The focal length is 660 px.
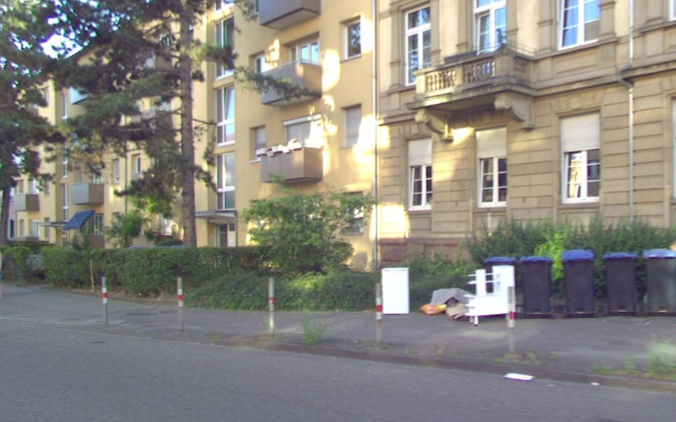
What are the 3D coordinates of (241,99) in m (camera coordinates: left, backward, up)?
(3.74, -26.21, 4.23)

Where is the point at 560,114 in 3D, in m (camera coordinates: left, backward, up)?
(-5.42, -15.72, 2.30)

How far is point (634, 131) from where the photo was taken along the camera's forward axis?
1391cm

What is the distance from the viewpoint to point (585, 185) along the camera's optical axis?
1535 centimetres

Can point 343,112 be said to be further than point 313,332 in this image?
Yes

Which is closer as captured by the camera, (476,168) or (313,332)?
(313,332)

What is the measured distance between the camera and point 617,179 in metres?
14.4

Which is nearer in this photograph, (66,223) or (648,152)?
(648,152)

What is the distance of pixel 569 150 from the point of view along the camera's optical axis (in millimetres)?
15736

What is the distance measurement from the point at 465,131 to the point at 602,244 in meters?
6.38

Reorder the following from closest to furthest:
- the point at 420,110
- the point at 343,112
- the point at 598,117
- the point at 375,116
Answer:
the point at 598,117 < the point at 420,110 < the point at 375,116 < the point at 343,112

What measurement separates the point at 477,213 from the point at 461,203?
575mm

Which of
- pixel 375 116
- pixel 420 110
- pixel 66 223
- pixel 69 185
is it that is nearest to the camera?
pixel 420 110

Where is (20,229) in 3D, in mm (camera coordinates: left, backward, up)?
(22394, -48065, -1283)

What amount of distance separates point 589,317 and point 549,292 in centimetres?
77

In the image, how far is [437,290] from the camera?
42.9 feet

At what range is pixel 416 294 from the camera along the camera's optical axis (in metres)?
13.1

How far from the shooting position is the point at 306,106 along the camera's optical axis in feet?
75.8

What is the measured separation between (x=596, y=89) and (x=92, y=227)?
31.0 metres

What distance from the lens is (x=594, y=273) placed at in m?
11.0

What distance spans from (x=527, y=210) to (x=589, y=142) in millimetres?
2185

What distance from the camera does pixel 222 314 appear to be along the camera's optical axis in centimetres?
1381

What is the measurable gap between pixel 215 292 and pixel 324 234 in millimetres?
3085
